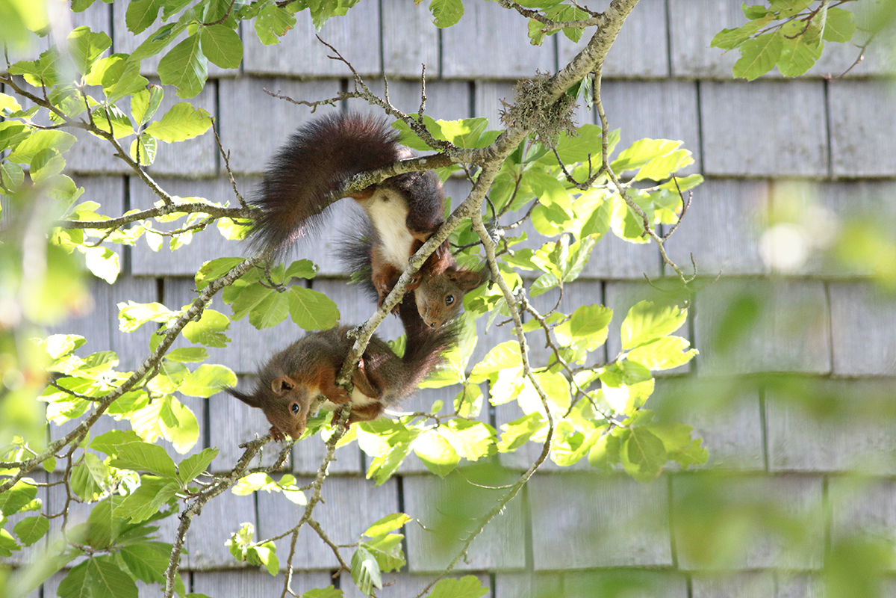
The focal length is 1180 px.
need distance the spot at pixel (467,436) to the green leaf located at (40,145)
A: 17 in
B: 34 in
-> A
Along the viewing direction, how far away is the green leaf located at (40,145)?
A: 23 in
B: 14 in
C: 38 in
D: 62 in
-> C
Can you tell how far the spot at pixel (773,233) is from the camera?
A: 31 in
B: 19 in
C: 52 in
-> B
